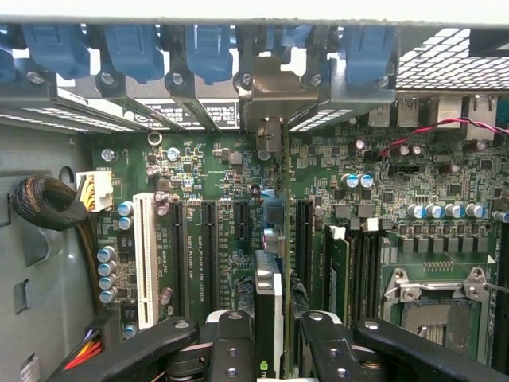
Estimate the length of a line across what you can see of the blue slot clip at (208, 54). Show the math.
Actual size ≈ 1.2 cm
Edge pixels: (186, 54), (231, 54)
Apparent size = 231 - 186 = 45 px
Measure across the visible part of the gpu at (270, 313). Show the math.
Actual size ≈ 1.2 cm
Edge pixels: (254, 313), (282, 313)
Apparent size = 282 - 254 = 28 px
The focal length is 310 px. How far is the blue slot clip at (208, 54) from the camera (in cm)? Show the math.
Depth = focal length · actual size / apparent size = 310 · 1.2 / 45 = 8.3 cm
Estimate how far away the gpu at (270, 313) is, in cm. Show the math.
Depth = focal length · actual size / apparent size = 310 · 1.2 / 28 = 13.3 cm
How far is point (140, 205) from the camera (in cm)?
19.1
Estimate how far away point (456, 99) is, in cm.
17.4
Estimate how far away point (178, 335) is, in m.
0.094
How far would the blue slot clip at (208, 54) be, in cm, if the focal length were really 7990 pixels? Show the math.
Depth = focal length · actual size / apparent size = 7990 · 1.2 / 45 = 213.1 cm
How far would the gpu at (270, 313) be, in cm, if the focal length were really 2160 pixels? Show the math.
Depth = focal length · actual size / apparent size = 2160 · 1.2 / 28 = 92.6 cm
